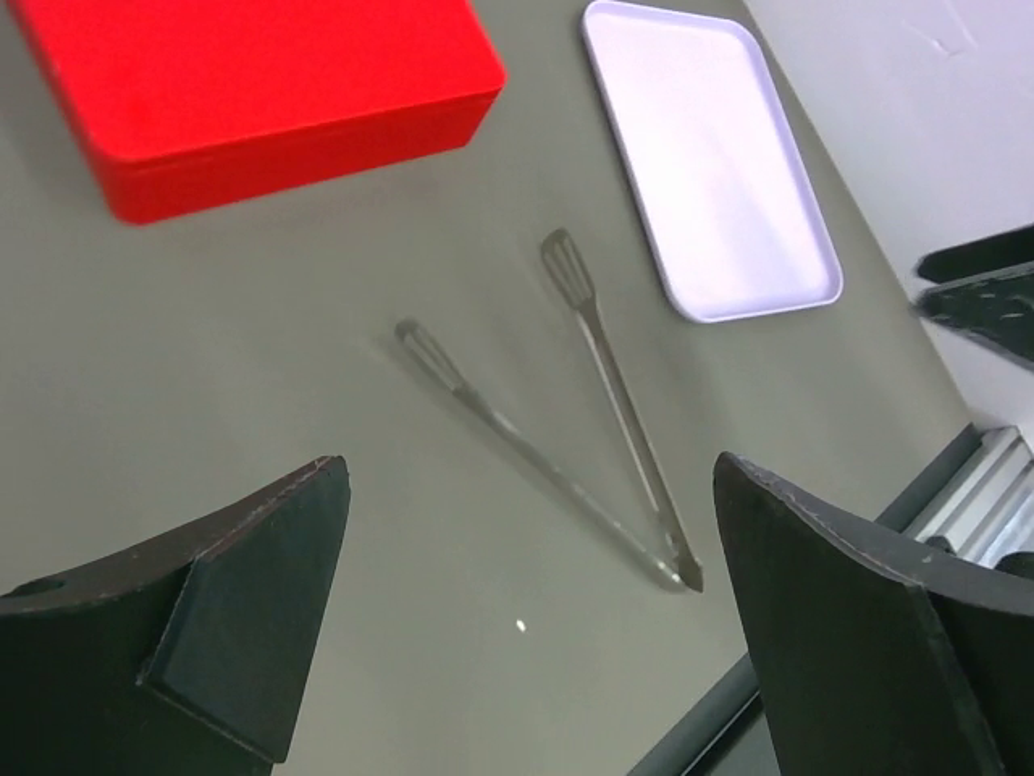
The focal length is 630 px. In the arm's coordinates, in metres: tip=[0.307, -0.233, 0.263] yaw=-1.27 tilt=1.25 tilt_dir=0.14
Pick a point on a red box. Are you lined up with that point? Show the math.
Red box: pixel (202, 104)
Where the gripper would land, going straight down: (346, 554)
Error right in the picture ≈ -0.109 m
Error up in the picture ≈ 0.213 m
Picture right, in the arm's axes = (cos(yaw), sin(yaw)) = (cos(-1.27), sin(-1.27)) = (0.296, -0.955)
Picture up, in the arm's axes = (-sin(yaw), cos(yaw)) = (0.955, 0.296)
Move = error right × picture right + error up × picture up = -0.109 × (0.296, -0.955) + 0.213 × (0.955, 0.296) = (0.171, 0.167) m
New position = tip + move = (0.307, -0.233) + (0.171, 0.167) = (0.478, -0.066) m
Distance to move = √(0.171² + 0.167²) = 0.239 m
Lined up (within 0.02 m)? 0.239 ≥ 0.02, so no
